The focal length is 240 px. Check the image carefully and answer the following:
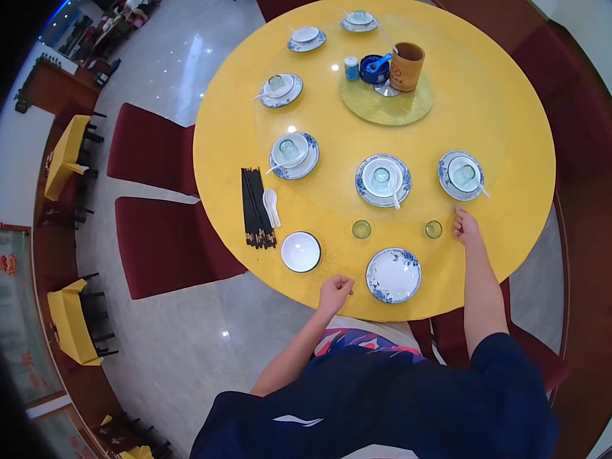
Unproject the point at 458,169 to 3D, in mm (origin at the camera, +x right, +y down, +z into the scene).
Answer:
(447, -186, 574)

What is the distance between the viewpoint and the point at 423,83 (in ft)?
2.05

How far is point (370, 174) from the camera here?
0.63 metres

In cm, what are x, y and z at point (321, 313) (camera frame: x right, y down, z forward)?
(3.3, 19.5, 52.0)

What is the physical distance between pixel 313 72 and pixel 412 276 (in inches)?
31.59

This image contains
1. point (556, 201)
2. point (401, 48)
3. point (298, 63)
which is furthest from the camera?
point (556, 201)

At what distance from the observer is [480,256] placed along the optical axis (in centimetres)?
43.9

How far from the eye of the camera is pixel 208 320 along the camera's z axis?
1.66m

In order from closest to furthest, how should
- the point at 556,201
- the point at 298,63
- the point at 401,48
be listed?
the point at 401,48
the point at 298,63
the point at 556,201

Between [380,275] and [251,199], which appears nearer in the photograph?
[380,275]

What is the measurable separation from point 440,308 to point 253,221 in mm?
671

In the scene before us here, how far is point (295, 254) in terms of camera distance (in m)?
0.68

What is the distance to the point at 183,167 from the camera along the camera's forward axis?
1.13m

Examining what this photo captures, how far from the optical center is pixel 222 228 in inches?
31.52

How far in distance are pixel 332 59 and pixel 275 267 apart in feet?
2.63

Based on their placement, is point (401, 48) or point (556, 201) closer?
point (401, 48)

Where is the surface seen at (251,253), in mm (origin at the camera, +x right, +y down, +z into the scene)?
(-183, 79, 768)

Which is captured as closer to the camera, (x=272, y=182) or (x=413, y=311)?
(x=413, y=311)

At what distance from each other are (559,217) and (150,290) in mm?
2644

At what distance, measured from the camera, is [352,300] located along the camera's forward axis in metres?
0.68

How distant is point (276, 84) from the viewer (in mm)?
715

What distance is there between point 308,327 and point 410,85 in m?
0.79

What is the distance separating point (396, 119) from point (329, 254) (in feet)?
1.59
